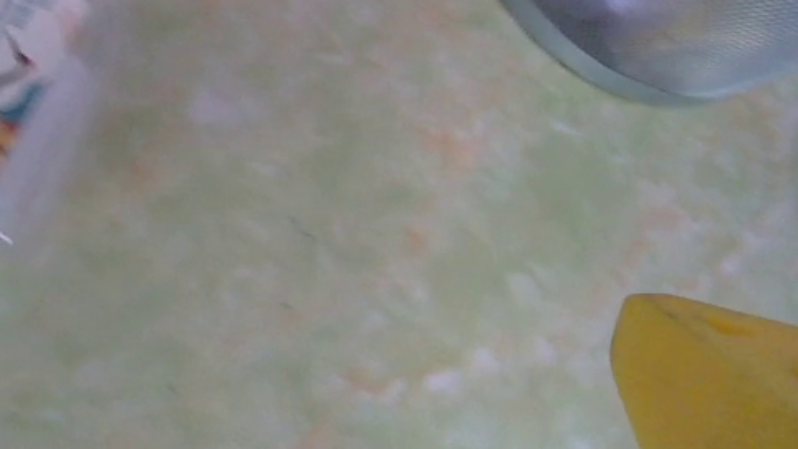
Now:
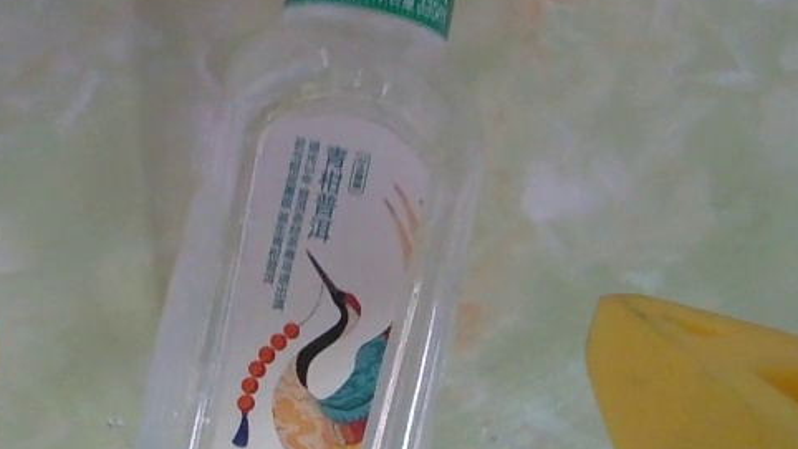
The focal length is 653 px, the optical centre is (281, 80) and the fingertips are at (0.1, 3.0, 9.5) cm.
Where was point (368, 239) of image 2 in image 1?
[45, 32]
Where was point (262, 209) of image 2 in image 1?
out of view
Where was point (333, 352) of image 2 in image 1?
[10, 85]
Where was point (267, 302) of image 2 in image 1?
out of view
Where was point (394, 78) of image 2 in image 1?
out of view
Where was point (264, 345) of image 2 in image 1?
out of view
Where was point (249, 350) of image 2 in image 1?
out of view
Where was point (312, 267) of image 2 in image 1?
[7, 40]
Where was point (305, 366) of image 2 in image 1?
out of view
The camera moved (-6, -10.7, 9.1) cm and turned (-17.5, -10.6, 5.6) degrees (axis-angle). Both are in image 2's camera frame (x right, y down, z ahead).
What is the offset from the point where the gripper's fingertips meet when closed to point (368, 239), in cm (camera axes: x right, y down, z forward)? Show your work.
In image 1: (45, 32)
Lens distortion: small
Without the rotation = (45, 32) rotated by (17.5, 10.6, -5.6) degrees = (151, -154)
Parallax in y = -154 - 239 = -393 px
Pixels from centre = -154 - 80 = -234 px
Depth = (focal length × move down - pixels from centre × move ahead) / parallax = (653 × (-10.7) - (-234) × 9.1) / (-393) = (-6987.1 - (-2129.4)) / (-393) = -4857.7 / (-393) = 12.4 cm
Right of the camera = (x - centre x) × depth / focal length = (368 - 281) × 12.4 / 653 = 1.7 cm
Down from the camera = (y - centre y) × depth / focal length = (239 - 80) × 12.4 / 653 = 3.0 cm
Offset = (right, down, depth) - fingertips = (1.7, 3.0, 12.4) - (0.1, 3.0, 9.5) = (1.6, 0.0, 2.9) cm
Between the fingers? no
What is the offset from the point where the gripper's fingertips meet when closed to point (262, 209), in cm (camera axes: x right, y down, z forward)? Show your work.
In image 1: out of view, so can't triangulate
Depth ≈ 12.3 cm
Right of the camera = (x - centre x) × depth / focal length = (262 - 281) × 12.3 / 653 = -0.4 cm
Down from the camera = (y - centre y) × depth / focal length = (209 - 80) × 12.3 / 653 = 2.4 cm
Offset = (right, down, depth) - fingertips = (-0.4, 2.4, 12.3) - (0.1, 3.0, 9.5) = (-0.5, -0.6, 2.8) cm
Between the fingers? no
